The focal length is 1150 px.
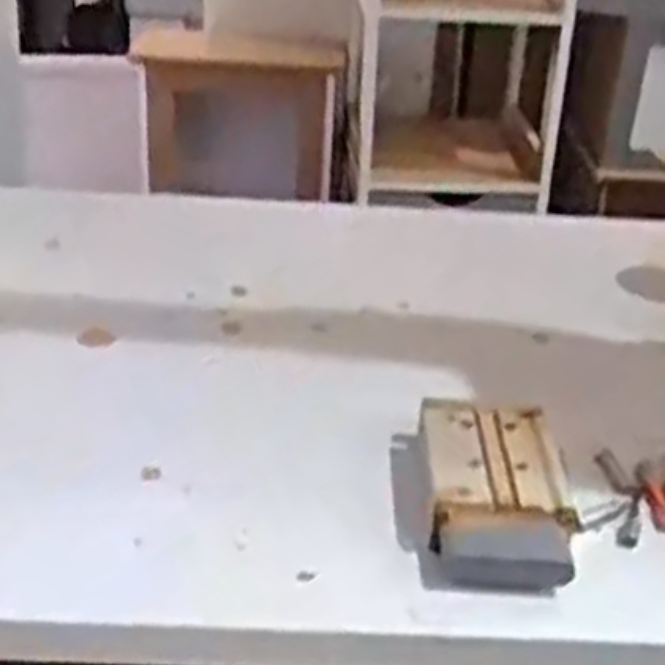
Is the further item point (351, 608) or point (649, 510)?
point (649, 510)

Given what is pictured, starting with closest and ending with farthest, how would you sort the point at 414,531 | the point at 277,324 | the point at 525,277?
the point at 414,531 → the point at 277,324 → the point at 525,277

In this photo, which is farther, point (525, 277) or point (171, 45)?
point (171, 45)

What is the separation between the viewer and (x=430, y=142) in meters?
2.00

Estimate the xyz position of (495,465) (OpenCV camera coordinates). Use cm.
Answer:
(9.9, 8.1, 70.1)

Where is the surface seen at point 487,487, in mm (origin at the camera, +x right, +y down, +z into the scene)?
(91, 91, 678)

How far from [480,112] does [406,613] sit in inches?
57.64

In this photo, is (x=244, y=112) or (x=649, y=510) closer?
(x=649, y=510)

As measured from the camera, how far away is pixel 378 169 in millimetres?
1977

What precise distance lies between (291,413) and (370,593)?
0.20m

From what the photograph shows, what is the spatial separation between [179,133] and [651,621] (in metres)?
1.38

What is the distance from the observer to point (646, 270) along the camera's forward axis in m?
1.03

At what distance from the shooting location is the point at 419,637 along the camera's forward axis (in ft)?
1.98

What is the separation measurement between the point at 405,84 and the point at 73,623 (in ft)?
5.11

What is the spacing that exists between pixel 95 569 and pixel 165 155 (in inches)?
51.27

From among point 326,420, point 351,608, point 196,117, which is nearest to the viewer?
point 351,608

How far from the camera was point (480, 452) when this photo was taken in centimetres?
71.6

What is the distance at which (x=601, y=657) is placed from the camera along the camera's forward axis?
2.036ft

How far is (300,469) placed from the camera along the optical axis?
0.75 m

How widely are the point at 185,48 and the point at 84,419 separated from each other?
1.36 meters

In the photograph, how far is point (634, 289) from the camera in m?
1.03

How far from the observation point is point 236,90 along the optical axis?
1.83m

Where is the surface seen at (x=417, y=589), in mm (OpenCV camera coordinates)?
(48, 144, 644)
